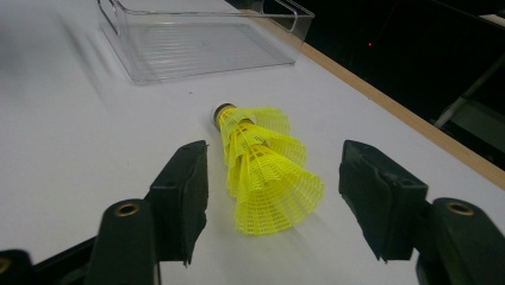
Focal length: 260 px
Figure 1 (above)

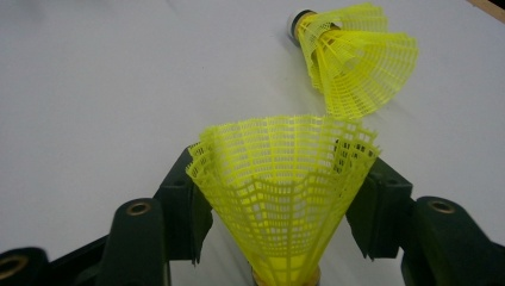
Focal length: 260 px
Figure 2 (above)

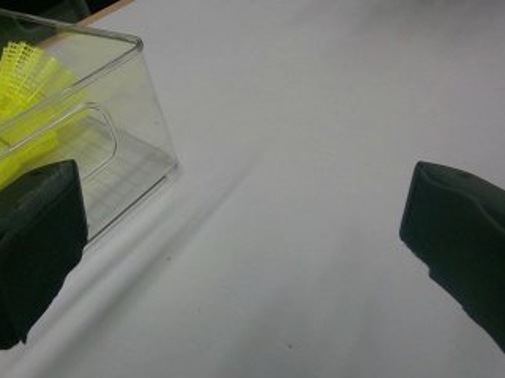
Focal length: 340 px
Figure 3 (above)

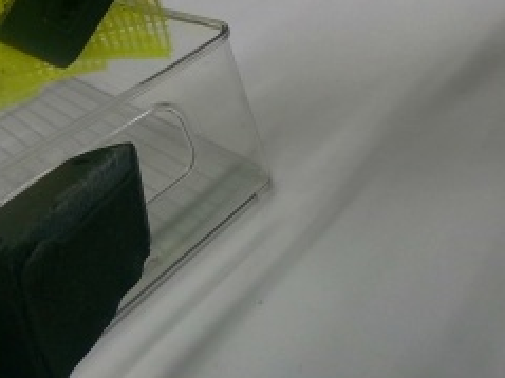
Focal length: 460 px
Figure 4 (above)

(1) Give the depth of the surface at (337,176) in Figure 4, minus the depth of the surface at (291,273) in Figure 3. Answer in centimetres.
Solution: 6.2 cm
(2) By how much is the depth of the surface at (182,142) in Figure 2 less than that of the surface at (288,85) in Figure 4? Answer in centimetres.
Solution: 12.2 cm
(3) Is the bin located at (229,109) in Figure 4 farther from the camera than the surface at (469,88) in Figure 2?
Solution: nope
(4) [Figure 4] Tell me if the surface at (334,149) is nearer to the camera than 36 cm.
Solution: yep
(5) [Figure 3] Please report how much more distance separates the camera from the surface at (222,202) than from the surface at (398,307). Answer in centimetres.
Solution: about 4.8 cm
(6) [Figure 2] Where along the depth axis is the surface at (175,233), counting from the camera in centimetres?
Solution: about 7.3 cm
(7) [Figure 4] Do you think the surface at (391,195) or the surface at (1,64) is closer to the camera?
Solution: the surface at (1,64)
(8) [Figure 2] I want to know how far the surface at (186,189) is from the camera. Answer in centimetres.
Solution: about 7.2 cm
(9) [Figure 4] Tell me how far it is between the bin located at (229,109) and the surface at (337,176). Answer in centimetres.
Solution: about 6.3 cm
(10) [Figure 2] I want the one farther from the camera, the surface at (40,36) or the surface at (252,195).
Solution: the surface at (40,36)
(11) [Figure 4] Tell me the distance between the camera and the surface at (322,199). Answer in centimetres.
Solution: about 20.6 cm
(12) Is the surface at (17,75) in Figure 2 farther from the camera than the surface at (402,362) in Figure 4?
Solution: yep
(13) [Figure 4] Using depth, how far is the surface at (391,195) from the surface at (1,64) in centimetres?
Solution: about 15.3 cm
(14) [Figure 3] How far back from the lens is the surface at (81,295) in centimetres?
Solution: about 15.4 cm
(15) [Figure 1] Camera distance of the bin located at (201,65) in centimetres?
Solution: about 32.1 cm
